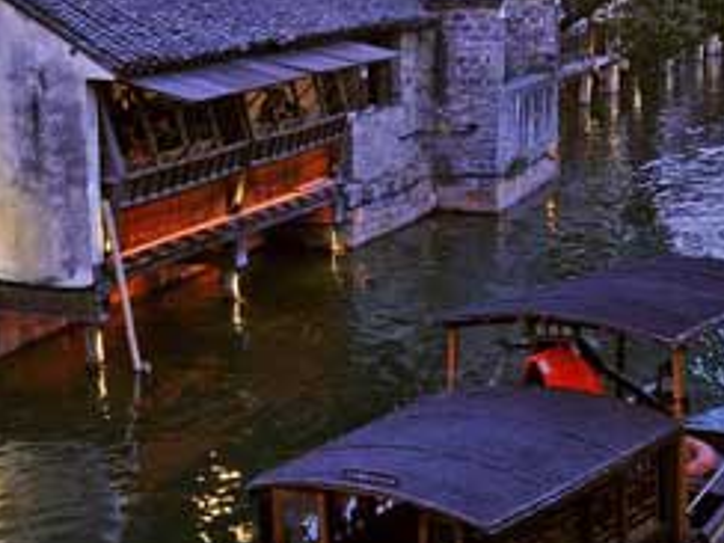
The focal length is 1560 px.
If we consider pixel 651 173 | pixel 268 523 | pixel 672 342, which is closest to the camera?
pixel 268 523

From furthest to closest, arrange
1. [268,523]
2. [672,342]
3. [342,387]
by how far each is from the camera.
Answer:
[342,387], [672,342], [268,523]

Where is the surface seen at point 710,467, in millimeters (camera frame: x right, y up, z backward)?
(3534, -1990, -15816)

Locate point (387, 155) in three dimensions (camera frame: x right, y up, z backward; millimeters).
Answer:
(513, 2371, -32350)

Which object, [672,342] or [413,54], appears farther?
[413,54]

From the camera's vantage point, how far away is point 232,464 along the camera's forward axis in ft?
60.8

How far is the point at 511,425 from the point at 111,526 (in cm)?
611

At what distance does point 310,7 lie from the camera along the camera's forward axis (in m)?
28.6

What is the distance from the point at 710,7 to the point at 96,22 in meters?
29.7

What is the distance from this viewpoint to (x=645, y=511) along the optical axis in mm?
13308

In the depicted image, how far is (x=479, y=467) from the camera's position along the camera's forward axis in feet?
36.0

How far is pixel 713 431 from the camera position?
17.2 metres

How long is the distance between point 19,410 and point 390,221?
13.7 m

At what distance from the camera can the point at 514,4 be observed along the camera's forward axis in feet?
123

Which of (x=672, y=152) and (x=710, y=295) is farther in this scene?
(x=672, y=152)

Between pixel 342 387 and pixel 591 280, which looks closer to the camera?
pixel 591 280

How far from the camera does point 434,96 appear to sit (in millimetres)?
34547

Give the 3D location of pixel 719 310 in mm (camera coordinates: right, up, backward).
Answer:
(3459, -380, -15206)

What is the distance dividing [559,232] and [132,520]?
17.7 meters

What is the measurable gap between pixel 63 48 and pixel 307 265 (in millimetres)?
9828

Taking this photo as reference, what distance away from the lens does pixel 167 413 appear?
20473 millimetres

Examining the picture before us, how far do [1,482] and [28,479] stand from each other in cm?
31

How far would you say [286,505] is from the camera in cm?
1119
